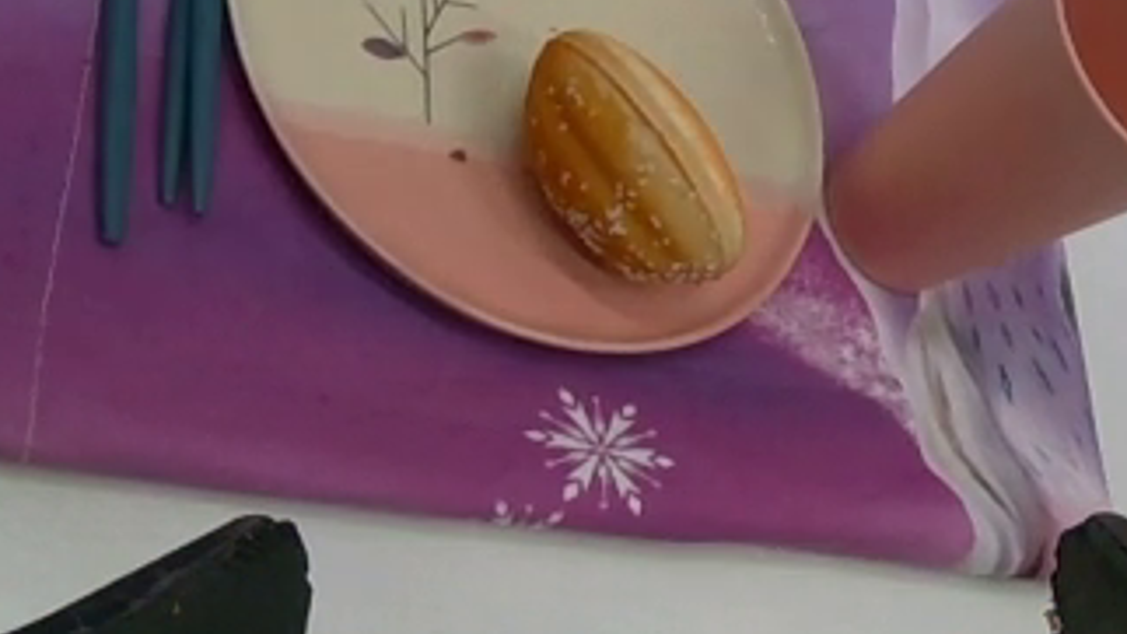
### Would the pink cup at column 1086, row 99 be on the right or left hand side of a person facing the camera head-on?
left

### Working right-to-left across the frame, which of the pink cup at column 1086, row 99 and the bread at column 628, row 159 gets handled last, the pink cup at column 1086, row 99 or the bread at column 628, row 159?
the bread

